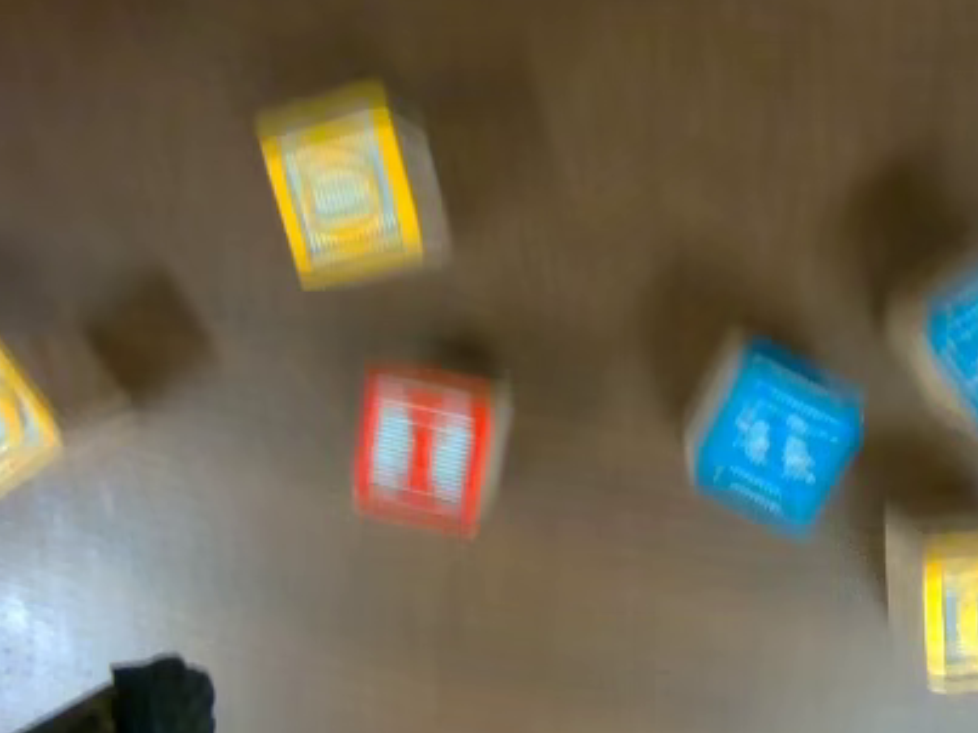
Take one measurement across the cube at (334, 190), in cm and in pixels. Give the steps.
Actual span ≈ 3.5 cm
Edges: (280, 206), (429, 164)
Span in the image = √((429 − 280)² + (206 − 164)²) = 155 px
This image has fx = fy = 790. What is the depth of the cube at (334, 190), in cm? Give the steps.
Distance from the camera = focal length × actual span / span in the image = 790 × 3.5 / 155 = 17.8 cm
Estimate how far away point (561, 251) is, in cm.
20.5
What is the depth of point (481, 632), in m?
0.23
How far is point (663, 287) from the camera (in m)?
0.20
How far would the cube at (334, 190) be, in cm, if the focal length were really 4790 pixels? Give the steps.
Distance from the camera = focal length × actual span / span in the image = 4790 × 3.5 / 155 = 108.2 cm
